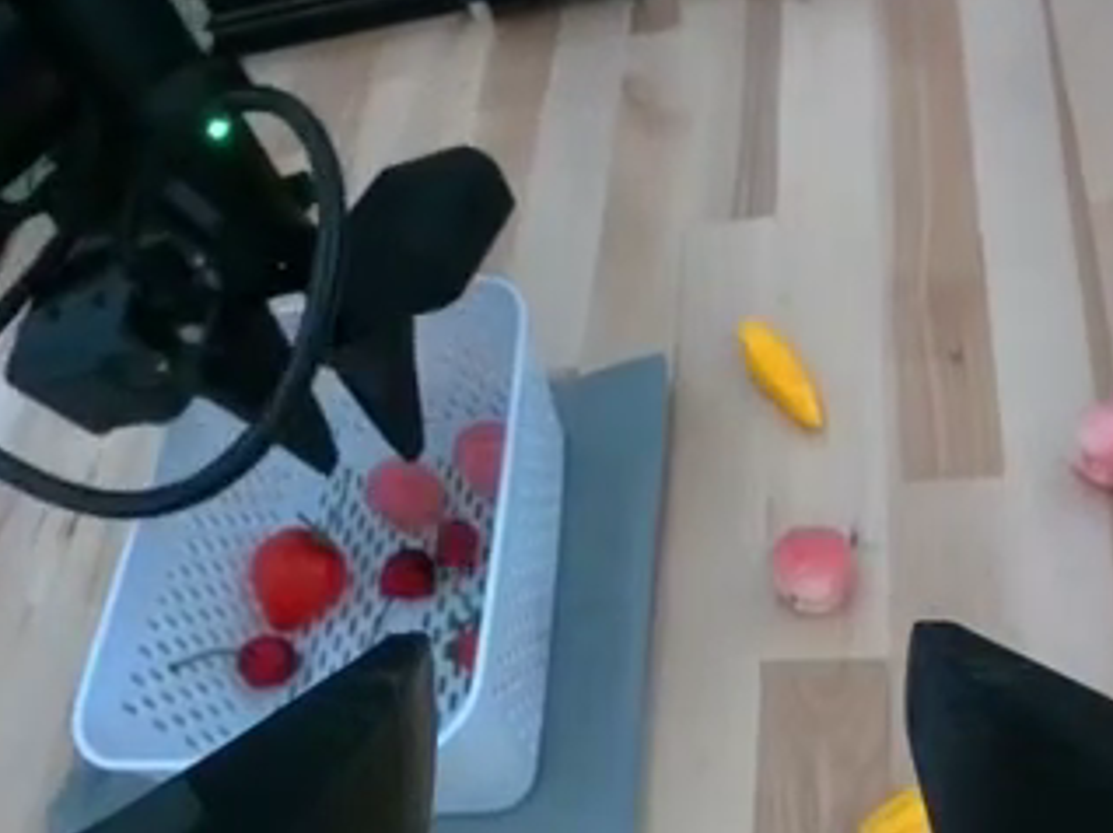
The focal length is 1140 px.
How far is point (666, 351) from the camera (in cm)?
50.9
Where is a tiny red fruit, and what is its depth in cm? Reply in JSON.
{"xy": [264, 656], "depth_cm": 45.2}
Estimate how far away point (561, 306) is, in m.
0.543
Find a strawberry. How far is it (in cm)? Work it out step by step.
Pixel: (295, 572)
Endpoints: (276, 533), (318, 617)
Size in pixels = sqrt((318 - 276)^2 + (617 - 533)^2) = 94 px
True size: about 3.9 cm
Distance from the camera = focal length * true size / size in pixels = 1140 * 3.9 / 94 = 47.3 cm
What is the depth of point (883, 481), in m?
0.440
